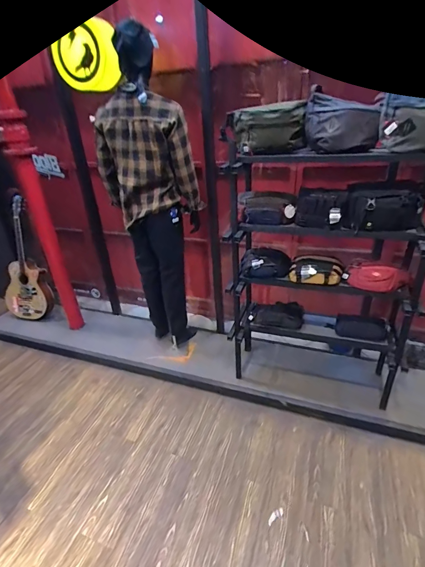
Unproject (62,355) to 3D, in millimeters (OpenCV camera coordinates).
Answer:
(-1152, 549, 2452)

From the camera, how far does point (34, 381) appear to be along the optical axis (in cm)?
213.2

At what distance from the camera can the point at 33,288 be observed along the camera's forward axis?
2.581 meters

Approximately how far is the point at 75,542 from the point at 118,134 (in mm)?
1887

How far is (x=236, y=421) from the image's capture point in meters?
1.823

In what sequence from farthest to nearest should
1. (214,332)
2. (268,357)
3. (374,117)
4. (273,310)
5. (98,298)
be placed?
(98,298)
(214,332)
(268,357)
(273,310)
(374,117)

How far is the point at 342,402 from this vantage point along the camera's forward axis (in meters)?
1.804

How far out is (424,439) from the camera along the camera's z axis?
5.297ft

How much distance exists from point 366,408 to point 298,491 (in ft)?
1.984

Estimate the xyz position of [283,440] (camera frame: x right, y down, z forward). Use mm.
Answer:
(374, 831, 1692)

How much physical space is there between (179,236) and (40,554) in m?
1.620

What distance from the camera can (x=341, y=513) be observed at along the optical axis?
1.396m

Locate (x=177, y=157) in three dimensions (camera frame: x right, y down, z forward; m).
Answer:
(-0.181, -0.645, 1.640)

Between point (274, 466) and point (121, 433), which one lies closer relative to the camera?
point (274, 466)

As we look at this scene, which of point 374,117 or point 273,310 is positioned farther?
point 273,310

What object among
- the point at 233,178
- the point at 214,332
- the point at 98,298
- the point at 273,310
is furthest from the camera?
the point at 98,298

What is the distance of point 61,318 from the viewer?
8.678ft

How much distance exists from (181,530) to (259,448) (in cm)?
52.4

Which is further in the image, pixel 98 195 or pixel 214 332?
pixel 214 332

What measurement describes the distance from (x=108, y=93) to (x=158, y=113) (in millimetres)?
494

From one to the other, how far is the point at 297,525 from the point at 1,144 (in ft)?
8.287

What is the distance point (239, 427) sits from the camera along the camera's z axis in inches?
70.33

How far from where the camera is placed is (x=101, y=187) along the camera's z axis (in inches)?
87.92
